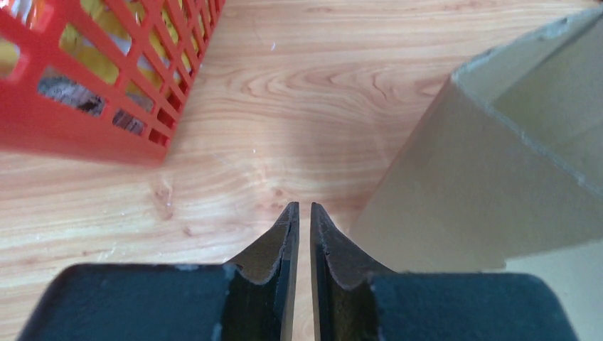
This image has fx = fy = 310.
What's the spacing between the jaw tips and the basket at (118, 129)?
approximately 9.8 cm
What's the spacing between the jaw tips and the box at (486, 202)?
approximately 7.9 cm
